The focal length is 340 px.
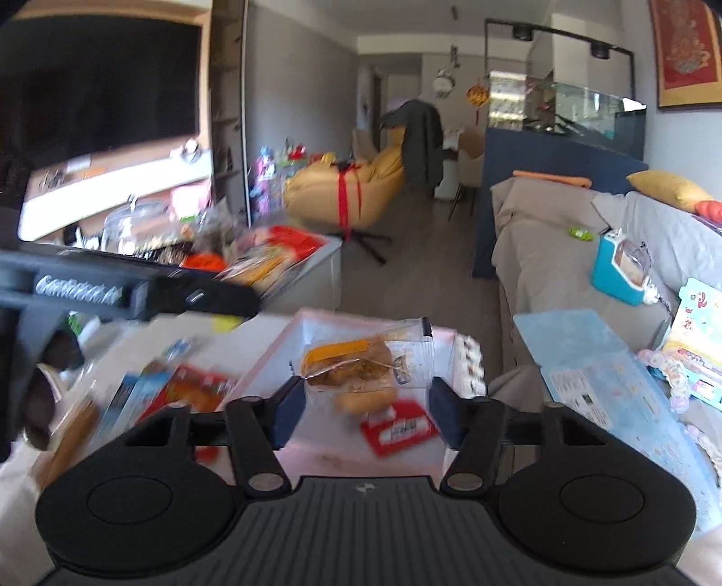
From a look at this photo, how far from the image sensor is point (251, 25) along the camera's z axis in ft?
7.163

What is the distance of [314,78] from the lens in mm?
3465

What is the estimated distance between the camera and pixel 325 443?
1.014 ft

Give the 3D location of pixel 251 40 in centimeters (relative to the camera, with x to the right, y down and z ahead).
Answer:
(-106.3, -245.6, 227.0)

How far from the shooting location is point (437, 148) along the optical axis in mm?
1743

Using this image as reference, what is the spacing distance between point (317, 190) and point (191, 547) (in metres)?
1.856

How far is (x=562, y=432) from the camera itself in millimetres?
73

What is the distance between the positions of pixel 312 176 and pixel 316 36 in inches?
118.39

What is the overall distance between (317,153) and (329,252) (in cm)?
338.1

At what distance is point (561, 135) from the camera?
1.458 m

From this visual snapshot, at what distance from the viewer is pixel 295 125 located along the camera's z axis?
340.5cm

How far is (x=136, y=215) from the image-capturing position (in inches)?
29.66

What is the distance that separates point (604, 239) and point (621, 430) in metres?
0.559

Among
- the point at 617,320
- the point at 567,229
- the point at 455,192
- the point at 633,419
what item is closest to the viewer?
the point at 633,419

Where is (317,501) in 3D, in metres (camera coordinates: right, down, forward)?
(-0.008, 0.035, 0.052)

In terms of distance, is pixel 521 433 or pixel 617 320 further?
pixel 617 320

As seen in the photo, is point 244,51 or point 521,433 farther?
point 244,51

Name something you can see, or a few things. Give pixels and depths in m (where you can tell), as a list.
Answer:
- yellow beanbag chair [347,193]: 1.780 m
- pink tray [289,333]: 0.385 m
- round bun [365,400]: 0.332 m
- blue box [616,272]: 0.711 m
- orange pumpkin bucket [203,261]
- red packet [400,430]: 0.320 m
